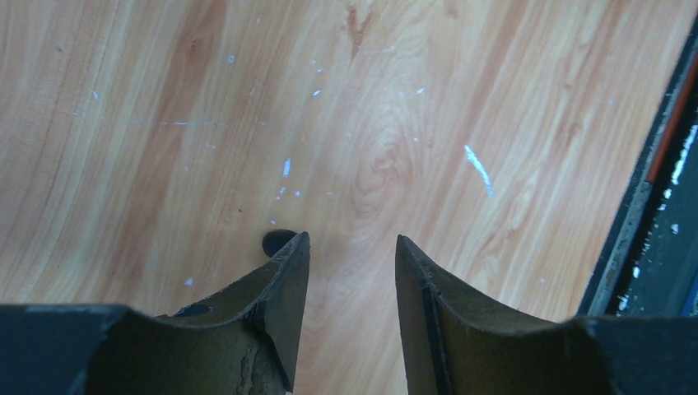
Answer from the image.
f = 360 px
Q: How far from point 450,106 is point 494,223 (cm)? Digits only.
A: 7.3
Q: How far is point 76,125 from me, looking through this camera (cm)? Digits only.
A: 14.5
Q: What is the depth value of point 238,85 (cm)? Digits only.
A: 16.0
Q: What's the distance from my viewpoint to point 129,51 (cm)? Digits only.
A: 14.6
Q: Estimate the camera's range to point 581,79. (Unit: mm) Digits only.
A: 211
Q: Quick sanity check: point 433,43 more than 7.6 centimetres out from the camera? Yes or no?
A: yes
